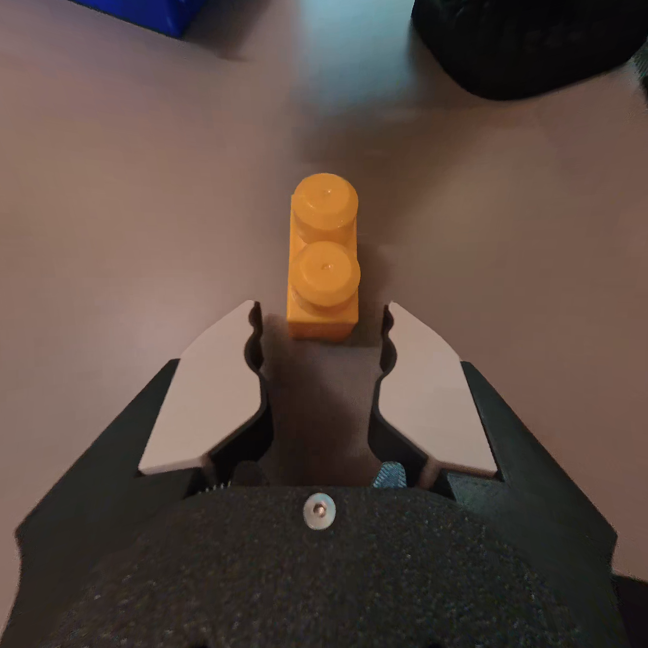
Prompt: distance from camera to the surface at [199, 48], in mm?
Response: about 196 millimeters

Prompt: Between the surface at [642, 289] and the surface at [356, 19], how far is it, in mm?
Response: about 284 millimeters

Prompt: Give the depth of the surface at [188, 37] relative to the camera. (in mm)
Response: about 197 millimeters

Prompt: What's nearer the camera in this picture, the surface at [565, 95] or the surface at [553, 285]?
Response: the surface at [553, 285]

